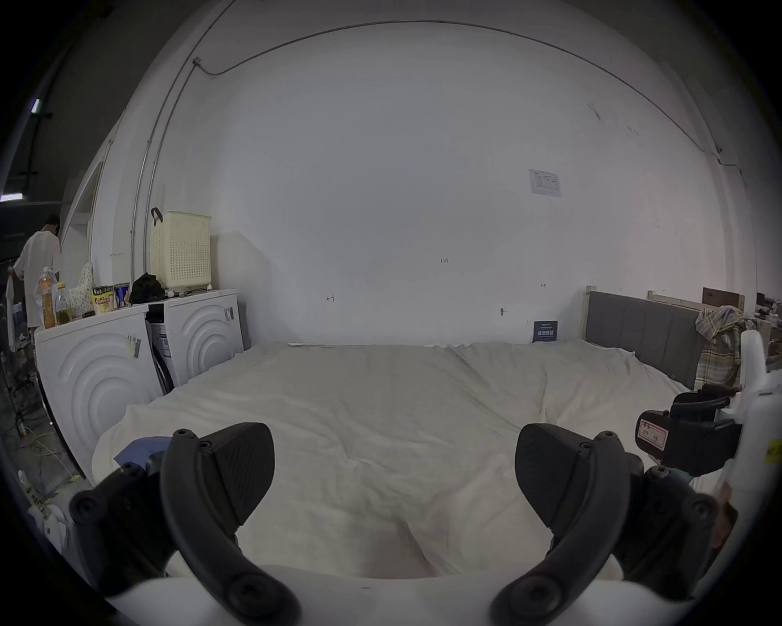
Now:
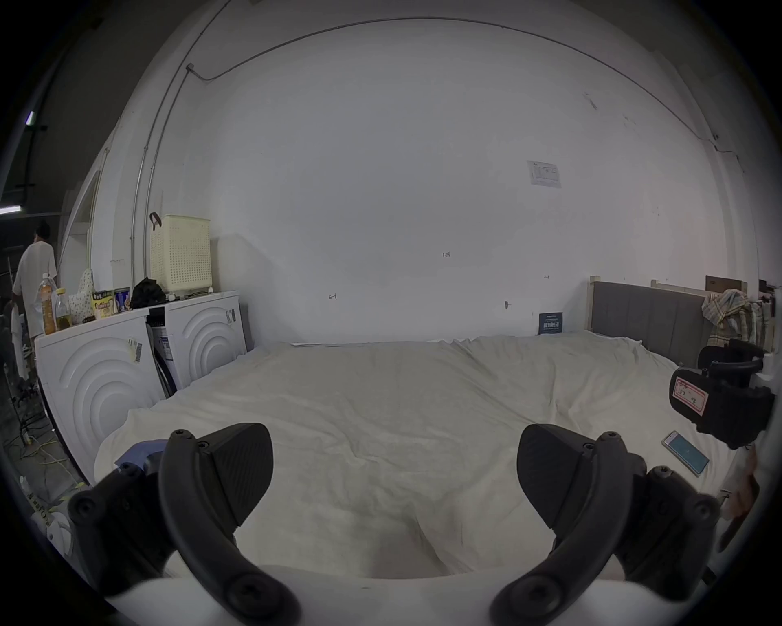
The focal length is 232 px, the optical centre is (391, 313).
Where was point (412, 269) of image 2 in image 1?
[410, 274]
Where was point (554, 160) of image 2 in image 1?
[555, 170]
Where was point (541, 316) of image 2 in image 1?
[536, 323]
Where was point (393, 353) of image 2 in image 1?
[388, 357]
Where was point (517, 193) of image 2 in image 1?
[517, 202]
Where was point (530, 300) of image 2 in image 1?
[526, 308]
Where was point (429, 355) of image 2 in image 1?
[423, 360]
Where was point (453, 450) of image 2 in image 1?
[443, 455]
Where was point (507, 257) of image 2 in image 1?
[504, 265]
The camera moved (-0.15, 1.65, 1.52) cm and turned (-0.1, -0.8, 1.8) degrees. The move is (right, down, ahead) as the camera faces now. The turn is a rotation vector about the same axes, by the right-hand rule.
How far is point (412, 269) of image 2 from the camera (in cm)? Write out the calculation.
Match in image 1: (410, 274)
Lens distortion: small
With the camera's turn undone = (410, 274) rotated by (0.1, 0.8, -1.8) degrees = (412, 273)
Disparity in y = 273 - 269 = 4 px, too small to triangulate
Depth by eye ~ 122.6 cm
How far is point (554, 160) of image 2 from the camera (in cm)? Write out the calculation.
Match in image 1: (555, 170)
Lens distortion: too large to triangulate
Depth by eye ~ 101.1 cm
